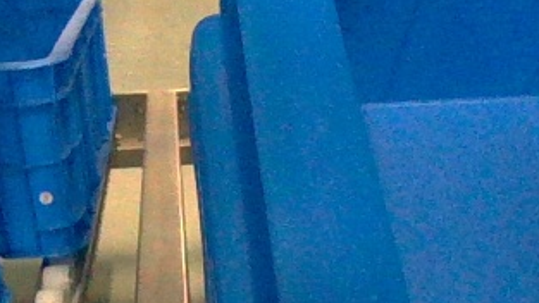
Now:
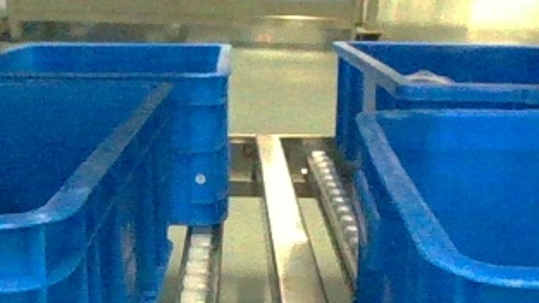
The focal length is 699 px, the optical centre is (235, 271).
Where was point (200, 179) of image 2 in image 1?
[46, 199]
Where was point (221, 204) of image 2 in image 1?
[79, 224]
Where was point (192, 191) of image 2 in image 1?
[36, 215]
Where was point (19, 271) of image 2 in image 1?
out of view
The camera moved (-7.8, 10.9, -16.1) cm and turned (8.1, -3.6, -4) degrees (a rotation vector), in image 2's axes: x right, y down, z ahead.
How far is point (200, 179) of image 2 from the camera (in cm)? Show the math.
Same point in image 1: (46, 199)
Lens distortion: small
Corrected for the turn = (46, 199) rotated by (-8.1, 3.6, 4) degrees = (95, 287)
Parallax in y = 287 − 179 = 108 px
Pixels from centre = 287 − 271 = 16 px
Depth = (focal length × move down − pixels from centre × move ahead) ÷ parallax = (699 × 10.9 − 16 × (-16.1)) ÷ 108 = (7619.1 − (-257.6)) ÷ 108 = 7876.7 ÷ 108 = 72.9 cm
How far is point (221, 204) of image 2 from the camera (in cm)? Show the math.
Same point in image 1: (79, 224)
Lens distortion: small
Corrected for the turn = (79, 224) rotated by (-8.1, 3.6, 4) degrees = (125, 314)
Parallax in y = 314 − 204 = 110 px
Pixels from centre = 314 − 271 = 43 px
Depth = (focal length × move down − pixels from centre × move ahead) ÷ parallax = (699 × 10.9 − 43 × (-16.1)) ÷ 110 = (7619.1 − (-692.3)) ÷ 110 = 8311.4 ÷ 110 = 75.6 cm
